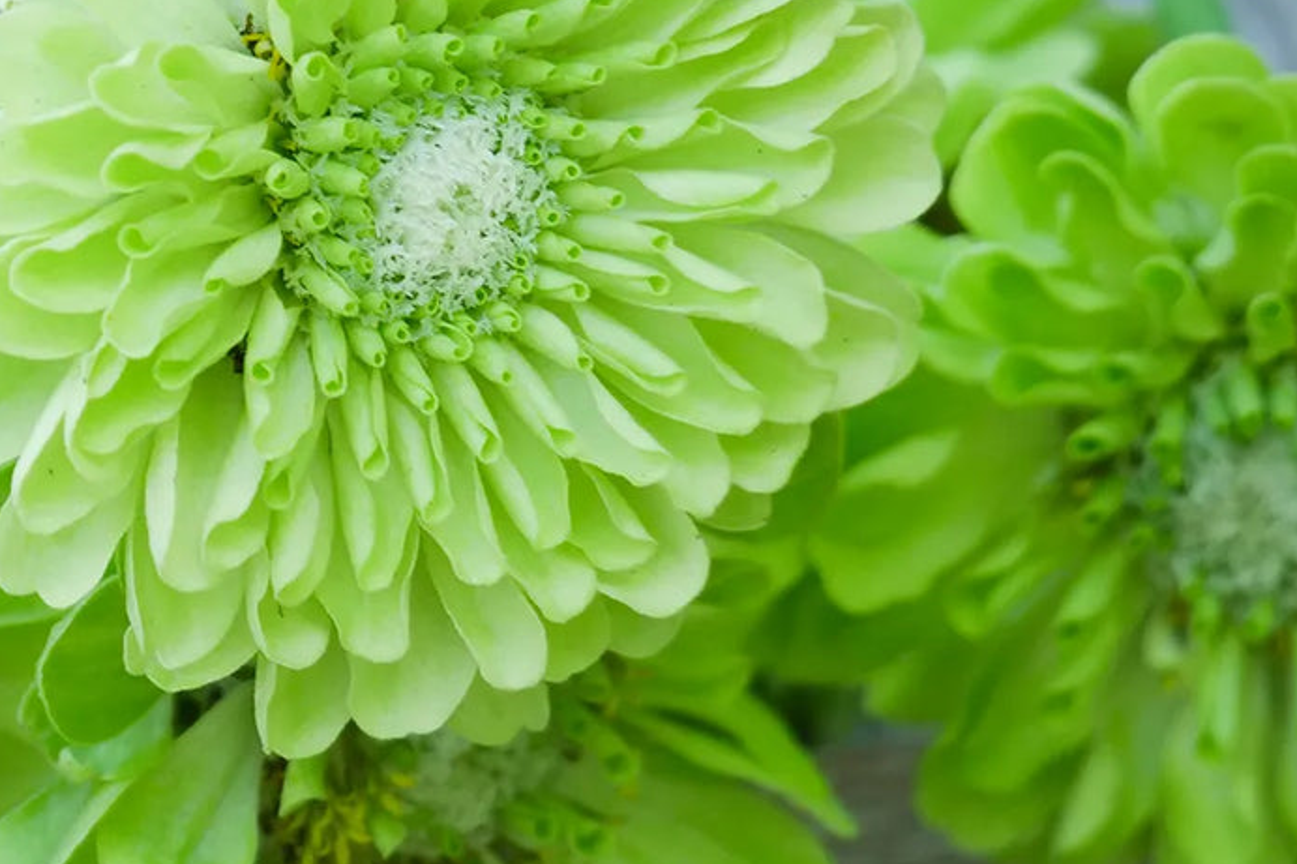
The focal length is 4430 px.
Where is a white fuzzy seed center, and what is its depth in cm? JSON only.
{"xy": [458, 205], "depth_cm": 32.6}
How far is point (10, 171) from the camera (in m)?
0.314
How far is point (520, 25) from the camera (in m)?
0.330
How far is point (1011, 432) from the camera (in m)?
0.378
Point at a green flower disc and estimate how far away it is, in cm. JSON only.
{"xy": [418, 223], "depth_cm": 32.5}
